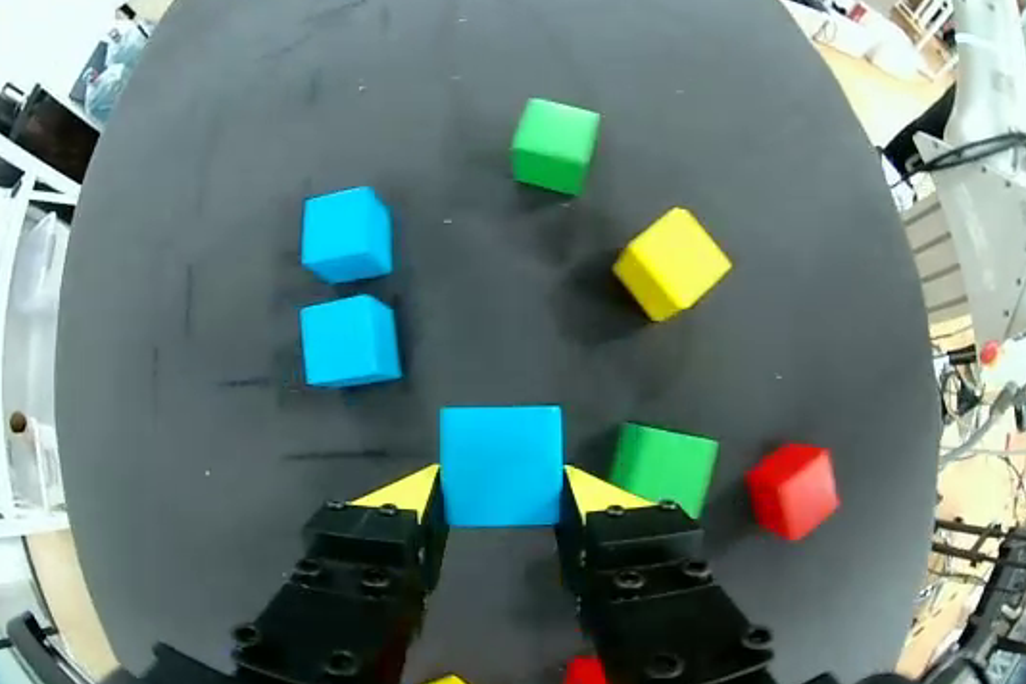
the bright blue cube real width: 32 millimetres
